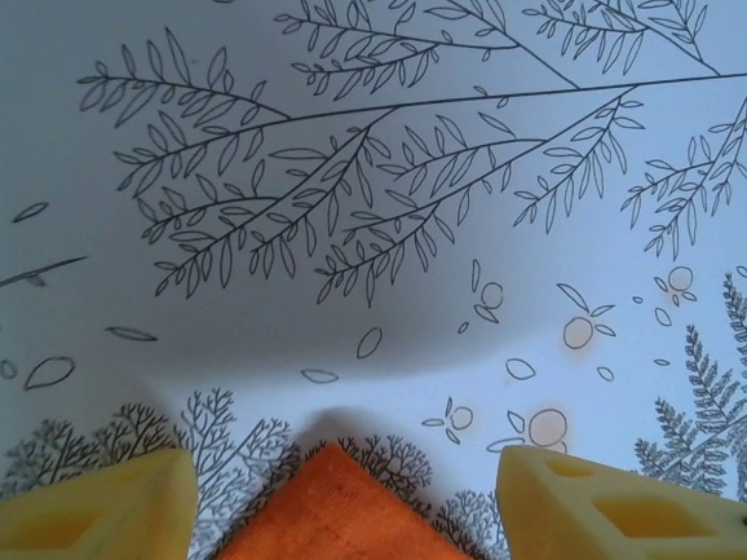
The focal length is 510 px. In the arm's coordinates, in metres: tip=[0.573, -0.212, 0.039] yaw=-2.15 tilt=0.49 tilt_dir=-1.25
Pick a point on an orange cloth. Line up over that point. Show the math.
Orange cloth: at (335, 533)
Spot straight below the gripper: (331, 448)
Error right in the image: about 0.000 m
Error up in the image: about -0.016 m
Image right, in the arm's axes = (cos(yaw), sin(yaw)) = (cos(-2.15), sin(-2.15)) = (-0.547, -0.837)
Image up, in the arm's axes = (-sin(yaw), cos(yaw)) = (0.837, -0.547)
Move = error right * image right + error up * image up = 0.000 * (-0.547, -0.837) + (-0.016) * (0.837, -0.547) = (-0.013, 0.009) m
New position = tip + move = (0.573, -0.212) + (-0.013, 0.009) = (0.560, -0.203) m
Distance to move = sqrt((-0.013)^2 + 0.009^2) = 0.016 m
Lined up already (within 0.02 m)? 0.016 < 0.02, so yes
